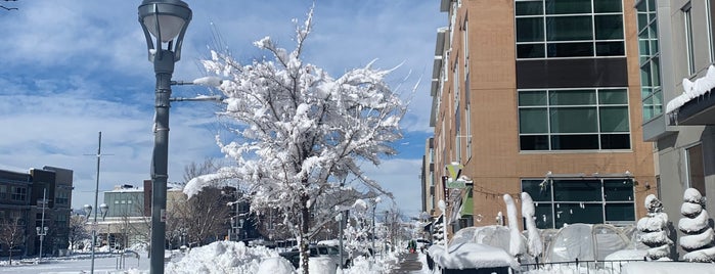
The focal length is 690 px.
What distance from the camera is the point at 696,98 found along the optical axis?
46.6 feet

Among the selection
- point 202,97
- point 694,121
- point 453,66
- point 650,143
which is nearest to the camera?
point 202,97

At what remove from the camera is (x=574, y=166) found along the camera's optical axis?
27.6m

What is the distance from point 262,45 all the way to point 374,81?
2108 mm

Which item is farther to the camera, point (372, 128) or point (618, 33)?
point (618, 33)

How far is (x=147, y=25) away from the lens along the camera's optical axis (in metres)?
6.78

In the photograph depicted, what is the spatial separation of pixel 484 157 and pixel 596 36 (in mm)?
6839

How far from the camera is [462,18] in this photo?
32094 millimetres

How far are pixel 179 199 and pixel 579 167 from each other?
55.4 metres

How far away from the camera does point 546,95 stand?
28078 millimetres

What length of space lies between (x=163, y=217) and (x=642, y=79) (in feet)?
58.4

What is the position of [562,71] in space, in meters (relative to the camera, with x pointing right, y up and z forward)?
(8.36, 2.70, 28.03)

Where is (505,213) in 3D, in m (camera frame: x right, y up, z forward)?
(5.96, -3.06, 27.56)

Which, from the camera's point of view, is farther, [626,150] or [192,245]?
[192,245]

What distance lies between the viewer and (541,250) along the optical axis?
19906 millimetres

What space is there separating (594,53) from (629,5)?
7.99 feet

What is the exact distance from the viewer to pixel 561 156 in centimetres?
2767

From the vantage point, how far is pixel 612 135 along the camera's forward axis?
2778cm

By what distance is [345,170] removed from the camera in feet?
40.9

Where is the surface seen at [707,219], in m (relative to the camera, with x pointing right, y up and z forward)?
(7.42, -1.75, 14.55)

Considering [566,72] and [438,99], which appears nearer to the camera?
[566,72]

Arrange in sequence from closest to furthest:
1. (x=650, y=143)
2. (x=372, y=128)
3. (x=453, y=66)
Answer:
(x=372, y=128), (x=650, y=143), (x=453, y=66)

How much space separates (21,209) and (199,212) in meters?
33.7
